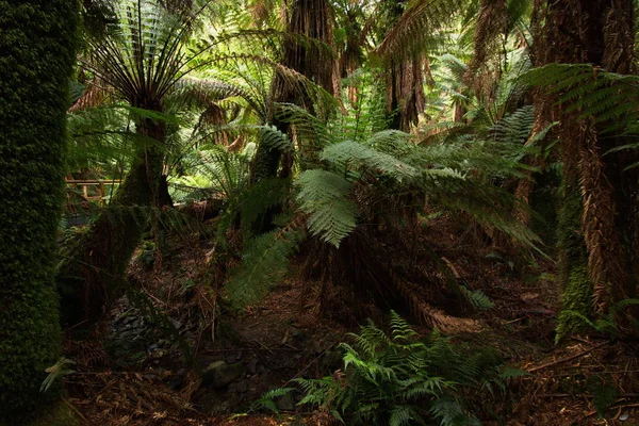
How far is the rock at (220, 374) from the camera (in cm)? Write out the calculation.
Opposite edges: (203, 372), (242, 372)
True size: about 22.2 cm
Size in the image = 242 - 203 = 39 px
Focal length: about 350 px
Depth = focal length * true size / size in the image = 350 * 22.2 / 39 = 199.2 cm
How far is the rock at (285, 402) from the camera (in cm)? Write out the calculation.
Opposite edges: (288, 392), (288, 411)
True size: about 9.1 cm
Size in the image = 411 - 392 = 19 px
Depth = focal length * true size / size in the image = 350 * 9.1 / 19 = 167.6 cm
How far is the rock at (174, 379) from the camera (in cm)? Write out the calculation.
Opposite edges: (176, 372), (176, 390)
True size: about 9.7 cm
Size in the image = 390 - 372 = 18 px
Depth = focal length * true size / size in the image = 350 * 9.7 / 18 = 188.6 cm
